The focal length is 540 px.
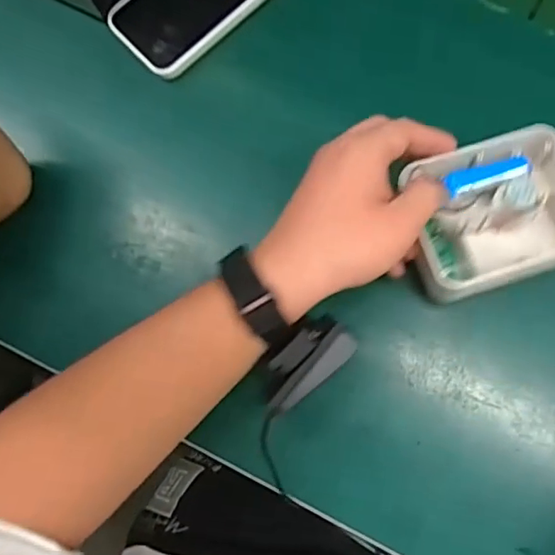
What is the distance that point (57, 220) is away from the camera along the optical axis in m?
0.49

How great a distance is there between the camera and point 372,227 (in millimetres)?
324

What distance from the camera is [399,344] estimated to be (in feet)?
1.33

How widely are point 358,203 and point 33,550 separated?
26.9 cm

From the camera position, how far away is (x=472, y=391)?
1.287 ft

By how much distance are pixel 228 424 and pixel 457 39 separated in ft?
1.21

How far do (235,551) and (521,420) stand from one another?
312 millimetres

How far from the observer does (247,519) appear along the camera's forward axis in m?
0.53

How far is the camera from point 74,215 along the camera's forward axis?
19.46 inches

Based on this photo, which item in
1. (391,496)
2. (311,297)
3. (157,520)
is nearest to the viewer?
(311,297)

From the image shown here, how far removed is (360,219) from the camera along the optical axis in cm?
32.4

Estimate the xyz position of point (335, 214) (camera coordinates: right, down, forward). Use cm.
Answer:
(3.6, -3.6, 32.3)

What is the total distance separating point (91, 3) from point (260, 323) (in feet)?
1.03

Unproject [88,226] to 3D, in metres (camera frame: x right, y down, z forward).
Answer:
(-0.155, -0.040, 0.497)

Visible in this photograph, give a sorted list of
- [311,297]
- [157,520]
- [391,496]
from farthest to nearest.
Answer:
[157,520] → [391,496] → [311,297]

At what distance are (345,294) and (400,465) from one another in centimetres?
13.9

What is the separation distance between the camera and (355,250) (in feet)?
1.06

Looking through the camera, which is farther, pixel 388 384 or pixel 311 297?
pixel 388 384

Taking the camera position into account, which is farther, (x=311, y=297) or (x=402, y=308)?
(x=402, y=308)

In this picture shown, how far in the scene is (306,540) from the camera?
53.4 cm

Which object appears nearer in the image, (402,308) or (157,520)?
(402,308)

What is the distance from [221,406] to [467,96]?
1.095 feet

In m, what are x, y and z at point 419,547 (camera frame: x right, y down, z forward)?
(0.107, 0.203, 0.377)
